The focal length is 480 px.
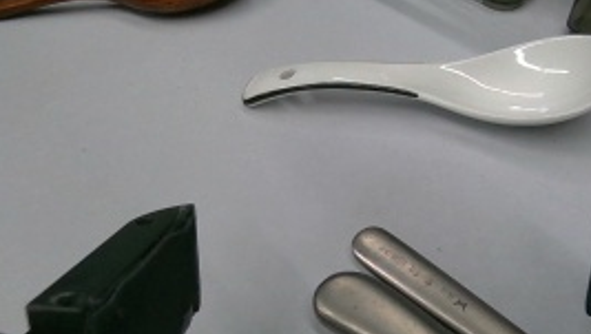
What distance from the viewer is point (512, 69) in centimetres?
16.4

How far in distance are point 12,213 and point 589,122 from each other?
0.20m

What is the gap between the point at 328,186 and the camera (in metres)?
0.16

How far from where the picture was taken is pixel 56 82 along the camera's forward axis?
0.22 meters

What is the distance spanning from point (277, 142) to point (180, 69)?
67 millimetres

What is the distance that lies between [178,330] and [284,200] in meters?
0.08

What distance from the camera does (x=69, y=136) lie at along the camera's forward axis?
195 millimetres

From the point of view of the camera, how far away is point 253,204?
158 millimetres

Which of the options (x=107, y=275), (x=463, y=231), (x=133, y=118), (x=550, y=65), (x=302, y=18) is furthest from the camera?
(x=302, y=18)

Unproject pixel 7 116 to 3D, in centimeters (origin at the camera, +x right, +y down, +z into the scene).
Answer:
(-11.7, -2.0, 20.9)

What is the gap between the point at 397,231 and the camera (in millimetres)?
142

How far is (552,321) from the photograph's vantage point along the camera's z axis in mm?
116

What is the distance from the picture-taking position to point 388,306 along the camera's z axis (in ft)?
0.40

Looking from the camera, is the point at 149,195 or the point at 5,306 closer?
the point at 5,306

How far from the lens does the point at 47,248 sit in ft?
0.52

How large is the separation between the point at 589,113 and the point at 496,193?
0.05 metres

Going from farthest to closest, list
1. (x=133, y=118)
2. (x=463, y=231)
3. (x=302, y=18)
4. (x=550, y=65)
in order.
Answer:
(x=302, y=18) → (x=133, y=118) → (x=550, y=65) → (x=463, y=231)

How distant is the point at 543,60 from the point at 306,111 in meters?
0.09

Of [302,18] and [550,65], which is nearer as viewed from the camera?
[550,65]

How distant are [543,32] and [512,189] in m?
0.09

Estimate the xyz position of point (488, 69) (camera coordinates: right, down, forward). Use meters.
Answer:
(0.069, -0.035, 0.168)

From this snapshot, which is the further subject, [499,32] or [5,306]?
[499,32]

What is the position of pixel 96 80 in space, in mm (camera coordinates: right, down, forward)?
(-85, -37, 217)
